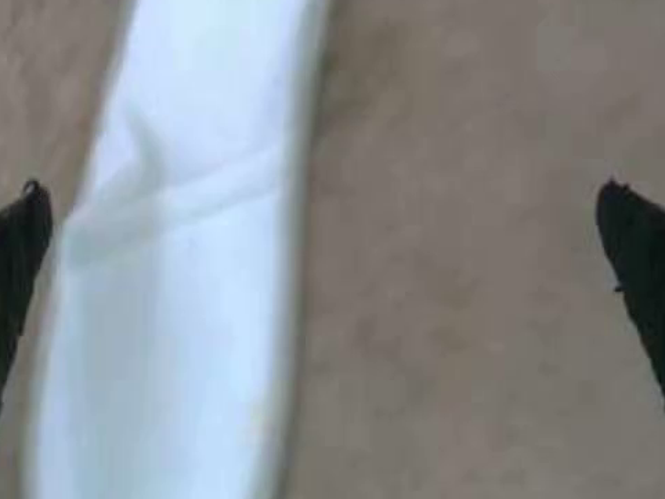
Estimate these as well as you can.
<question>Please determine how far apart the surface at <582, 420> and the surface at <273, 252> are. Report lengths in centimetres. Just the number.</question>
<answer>12.4</answer>
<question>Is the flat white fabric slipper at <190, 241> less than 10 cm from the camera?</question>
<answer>no</answer>
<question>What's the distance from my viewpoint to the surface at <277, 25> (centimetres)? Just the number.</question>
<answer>24.8</answer>
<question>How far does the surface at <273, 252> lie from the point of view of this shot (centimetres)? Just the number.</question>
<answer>24.8</answer>
